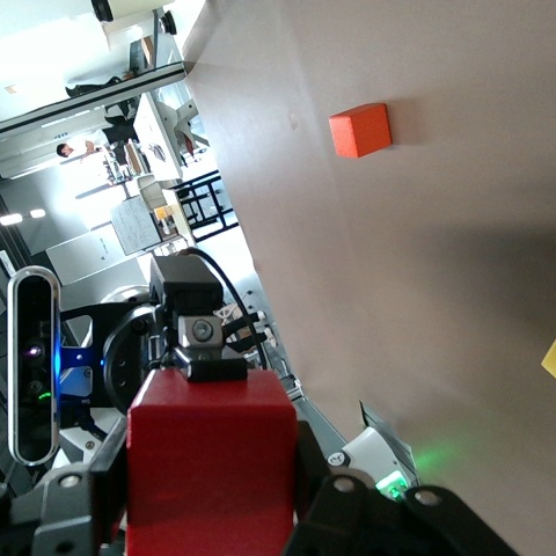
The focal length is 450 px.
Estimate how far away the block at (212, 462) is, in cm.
13.2
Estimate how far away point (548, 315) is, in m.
0.413
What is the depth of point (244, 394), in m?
0.144
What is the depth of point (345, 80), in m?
0.568
